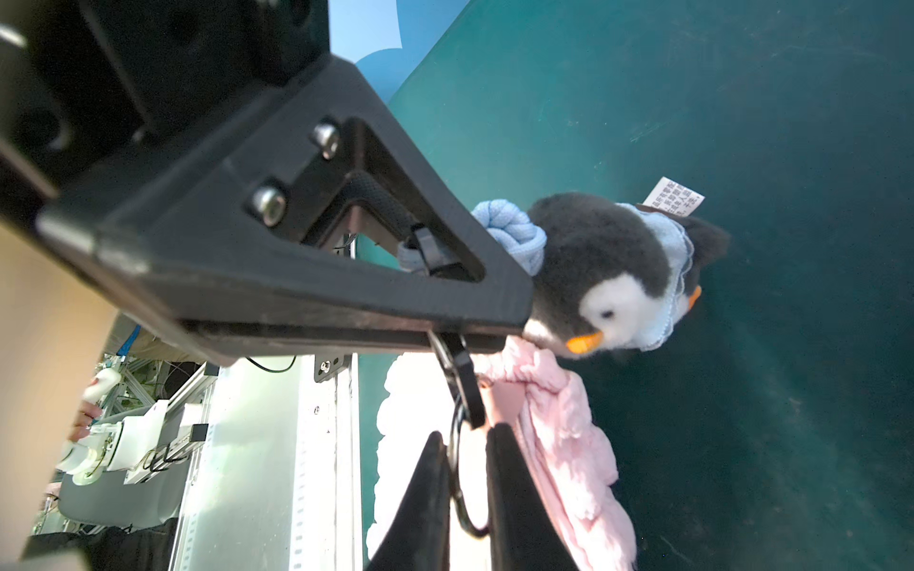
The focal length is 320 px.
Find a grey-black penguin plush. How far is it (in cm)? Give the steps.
Position in the image: (617, 286)
Endpoints: (601, 349), (632, 206)
Apparent size = √((632 - 601)² + (349 - 206)²) = 146 px
Physical size ≈ 4.8 cm
Depth = focal length × physical size / apparent size = 320 × 4.8 / 146 = 10.5 cm
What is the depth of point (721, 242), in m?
0.134
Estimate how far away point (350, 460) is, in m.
0.334
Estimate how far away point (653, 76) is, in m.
0.225
